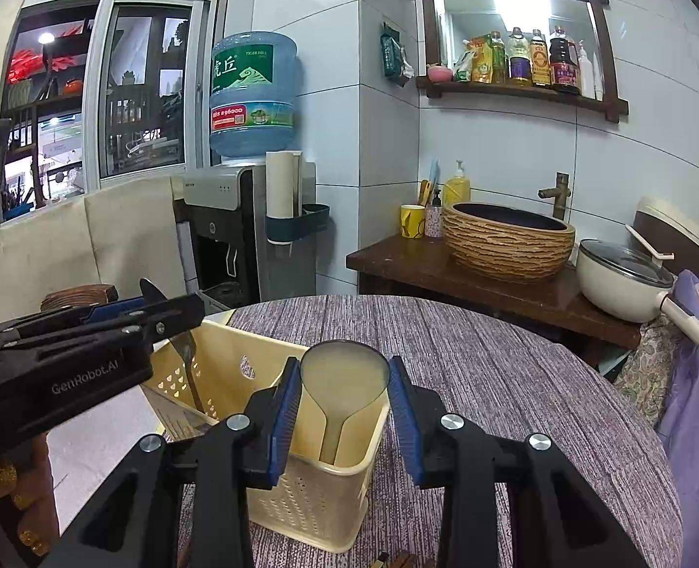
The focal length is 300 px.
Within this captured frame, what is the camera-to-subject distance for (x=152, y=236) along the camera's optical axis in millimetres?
796

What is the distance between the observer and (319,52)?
70.7 cm

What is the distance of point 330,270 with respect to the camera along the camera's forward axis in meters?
0.96

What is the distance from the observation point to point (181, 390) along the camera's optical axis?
175 mm

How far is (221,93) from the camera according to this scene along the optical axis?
65.0cm

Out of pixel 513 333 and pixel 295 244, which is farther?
pixel 295 244

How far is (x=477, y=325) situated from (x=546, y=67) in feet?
2.80

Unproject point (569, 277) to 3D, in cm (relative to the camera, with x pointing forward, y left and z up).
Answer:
(68.2, -61.9, 2.0)

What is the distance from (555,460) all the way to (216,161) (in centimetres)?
113.7

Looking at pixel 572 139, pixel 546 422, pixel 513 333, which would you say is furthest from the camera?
pixel 572 139

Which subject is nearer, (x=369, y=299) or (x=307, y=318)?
(x=307, y=318)

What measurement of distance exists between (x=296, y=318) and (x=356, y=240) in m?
0.43

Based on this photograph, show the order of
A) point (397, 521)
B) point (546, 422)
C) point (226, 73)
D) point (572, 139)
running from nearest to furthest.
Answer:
point (397, 521), point (546, 422), point (226, 73), point (572, 139)

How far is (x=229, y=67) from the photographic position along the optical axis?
0.61m

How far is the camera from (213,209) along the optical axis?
2.472ft

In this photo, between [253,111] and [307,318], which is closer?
[307,318]

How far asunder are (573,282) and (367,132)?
2.324 feet

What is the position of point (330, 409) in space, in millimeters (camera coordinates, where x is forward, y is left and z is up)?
(116, 8, -51)

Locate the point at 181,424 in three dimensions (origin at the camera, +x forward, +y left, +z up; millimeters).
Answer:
(136, 94, -78)

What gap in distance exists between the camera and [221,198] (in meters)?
0.71

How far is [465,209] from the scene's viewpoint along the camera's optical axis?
0.85 metres

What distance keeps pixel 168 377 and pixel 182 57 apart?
3.681 ft

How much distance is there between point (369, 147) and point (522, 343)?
0.66 meters
